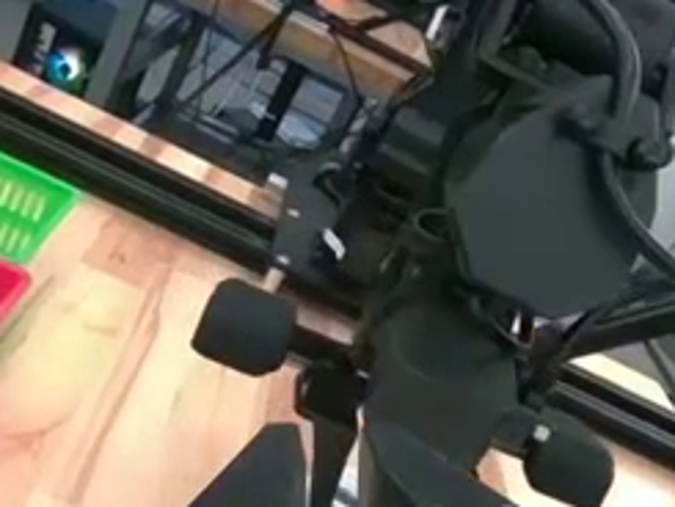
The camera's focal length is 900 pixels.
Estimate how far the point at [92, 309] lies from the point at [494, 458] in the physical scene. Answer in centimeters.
28.0 cm.
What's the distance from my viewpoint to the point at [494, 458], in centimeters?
59.5 cm.
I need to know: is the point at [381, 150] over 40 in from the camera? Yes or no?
No.
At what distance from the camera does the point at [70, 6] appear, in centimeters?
256.4 cm.
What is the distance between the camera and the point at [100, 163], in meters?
0.669 m.
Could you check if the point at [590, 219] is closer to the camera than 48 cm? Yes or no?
Yes.
